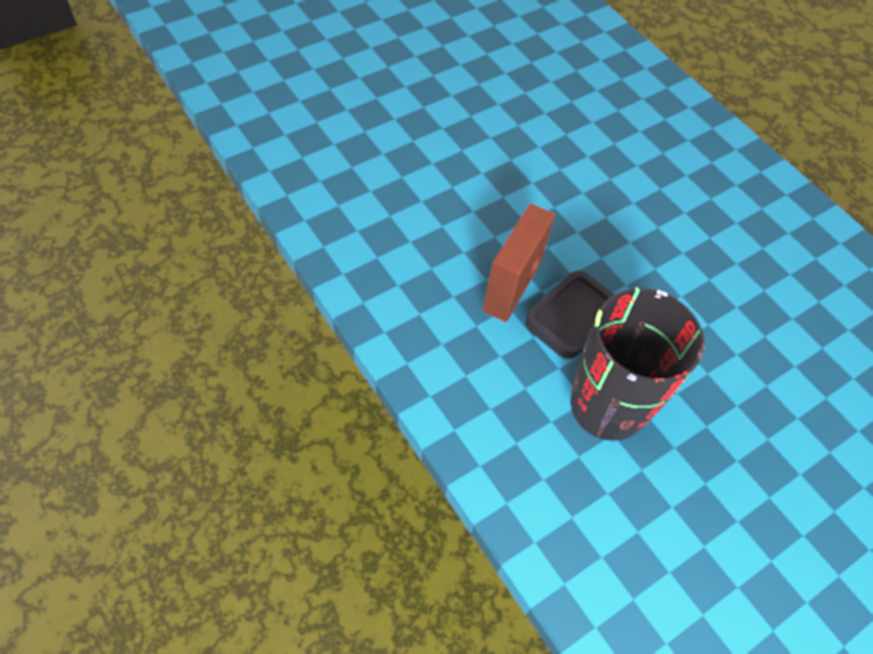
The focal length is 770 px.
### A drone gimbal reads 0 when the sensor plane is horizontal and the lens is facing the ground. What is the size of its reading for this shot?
Roughly 32°.

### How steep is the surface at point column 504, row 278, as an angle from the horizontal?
Roughly 90°.

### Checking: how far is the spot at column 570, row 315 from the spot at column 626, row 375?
Roughly 18.5 cm.

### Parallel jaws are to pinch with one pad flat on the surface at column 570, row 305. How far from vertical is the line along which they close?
Roughly 0°.

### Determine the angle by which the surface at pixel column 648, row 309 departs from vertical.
Roughly 1°.

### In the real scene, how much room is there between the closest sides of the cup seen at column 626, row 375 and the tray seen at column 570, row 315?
Roughly 2.0 cm.

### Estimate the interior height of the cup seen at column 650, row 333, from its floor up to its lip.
Roughly 13.1 cm.

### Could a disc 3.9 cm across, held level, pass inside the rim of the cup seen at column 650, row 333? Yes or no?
Yes.

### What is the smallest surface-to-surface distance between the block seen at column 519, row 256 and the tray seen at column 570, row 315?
Roughly 1.5 cm.

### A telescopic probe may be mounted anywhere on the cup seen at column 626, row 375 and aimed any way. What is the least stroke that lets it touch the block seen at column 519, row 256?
Roughly 8.7 cm.

